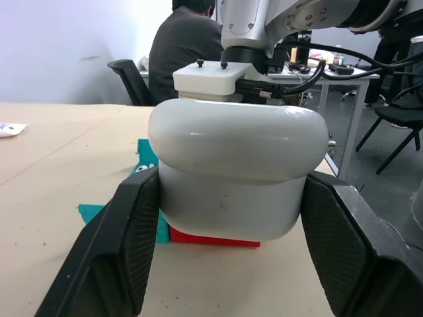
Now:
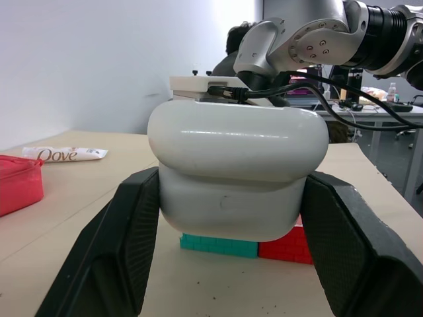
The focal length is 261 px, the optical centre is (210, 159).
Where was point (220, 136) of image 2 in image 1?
moved
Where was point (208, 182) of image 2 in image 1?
moved
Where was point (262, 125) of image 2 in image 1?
moved
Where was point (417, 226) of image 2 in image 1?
hidden
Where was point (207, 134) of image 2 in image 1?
moved
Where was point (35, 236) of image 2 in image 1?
out of view
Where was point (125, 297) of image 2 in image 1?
on the gripper
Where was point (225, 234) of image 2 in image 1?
on the gripper
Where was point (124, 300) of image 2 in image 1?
on the gripper
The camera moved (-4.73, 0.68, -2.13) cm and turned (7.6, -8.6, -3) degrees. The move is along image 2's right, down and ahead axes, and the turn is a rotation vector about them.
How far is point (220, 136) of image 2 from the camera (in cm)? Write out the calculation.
In image 1: it moved, so can't triangulate
Depth ~ 7.5 cm
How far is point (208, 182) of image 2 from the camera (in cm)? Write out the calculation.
In image 1: it moved, so can't triangulate
Depth ~ 8.4 cm
